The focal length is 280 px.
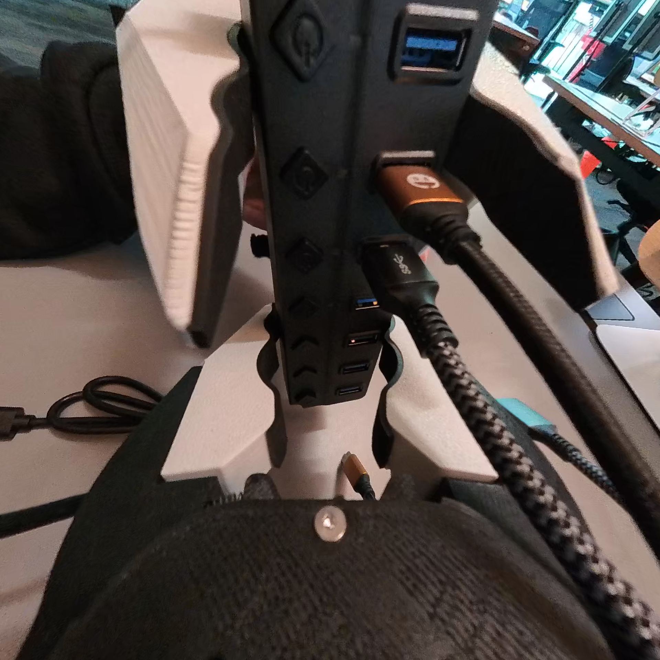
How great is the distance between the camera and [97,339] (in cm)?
18.3

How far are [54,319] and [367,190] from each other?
222 mm

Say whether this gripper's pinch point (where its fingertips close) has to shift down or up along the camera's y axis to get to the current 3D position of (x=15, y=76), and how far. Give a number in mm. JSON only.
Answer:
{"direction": "up", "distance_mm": 134}

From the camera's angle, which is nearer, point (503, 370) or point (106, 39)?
point (503, 370)

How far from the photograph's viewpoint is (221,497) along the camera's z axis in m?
0.064

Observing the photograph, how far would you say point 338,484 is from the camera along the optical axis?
17.7cm

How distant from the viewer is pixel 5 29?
165.6 cm

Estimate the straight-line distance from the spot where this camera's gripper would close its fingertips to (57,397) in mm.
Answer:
167

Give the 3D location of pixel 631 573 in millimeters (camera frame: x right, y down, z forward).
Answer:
(216, 174, 198)

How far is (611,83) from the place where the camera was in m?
2.948

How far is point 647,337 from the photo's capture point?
368 millimetres

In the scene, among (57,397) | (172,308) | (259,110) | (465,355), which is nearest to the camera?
(172,308)

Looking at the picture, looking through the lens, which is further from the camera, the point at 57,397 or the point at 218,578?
the point at 57,397

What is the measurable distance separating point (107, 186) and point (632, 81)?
5.111 metres

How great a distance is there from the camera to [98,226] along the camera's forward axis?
7.96 inches

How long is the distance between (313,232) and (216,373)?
5.3cm

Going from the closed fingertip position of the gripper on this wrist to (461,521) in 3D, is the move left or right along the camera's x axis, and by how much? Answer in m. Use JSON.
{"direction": "right", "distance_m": 0.024}

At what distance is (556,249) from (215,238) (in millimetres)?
62

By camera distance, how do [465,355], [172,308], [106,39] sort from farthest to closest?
[106,39] > [465,355] > [172,308]

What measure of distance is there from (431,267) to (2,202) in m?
0.357

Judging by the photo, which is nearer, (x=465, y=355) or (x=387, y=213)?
(x=387, y=213)

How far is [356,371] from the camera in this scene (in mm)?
130

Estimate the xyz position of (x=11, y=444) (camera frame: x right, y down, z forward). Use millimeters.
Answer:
(-166, 60, 144)

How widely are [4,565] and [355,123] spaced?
0.726 ft

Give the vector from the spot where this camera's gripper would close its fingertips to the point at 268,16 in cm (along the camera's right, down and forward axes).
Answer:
(-1.1, -4.2, -10.3)

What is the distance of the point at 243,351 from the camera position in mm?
97

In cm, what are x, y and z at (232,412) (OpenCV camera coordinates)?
(-2.6, 2.2, 7.5)
